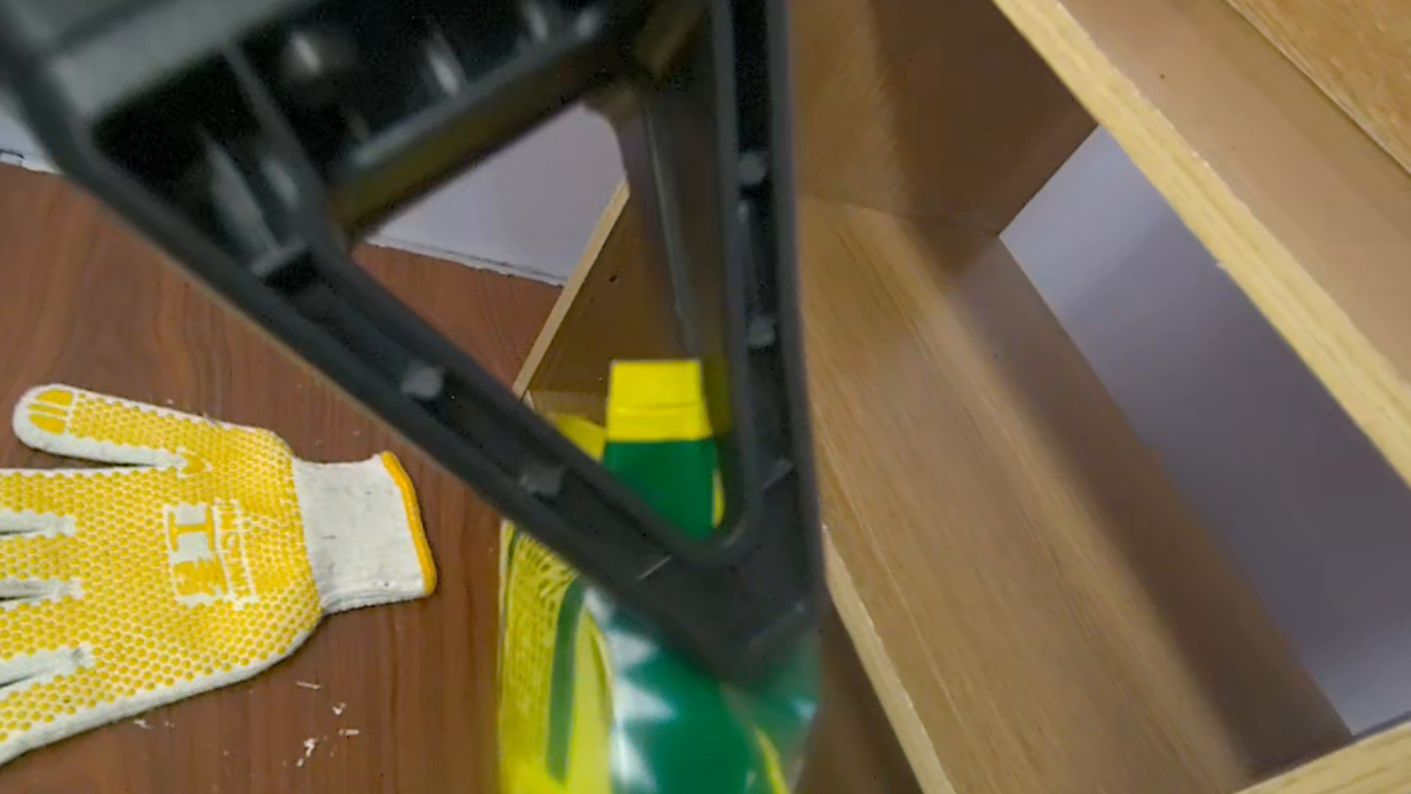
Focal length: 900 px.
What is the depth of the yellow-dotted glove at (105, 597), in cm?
39.6
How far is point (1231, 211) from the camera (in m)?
0.20
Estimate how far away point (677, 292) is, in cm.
10.8
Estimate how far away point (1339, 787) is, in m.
0.18
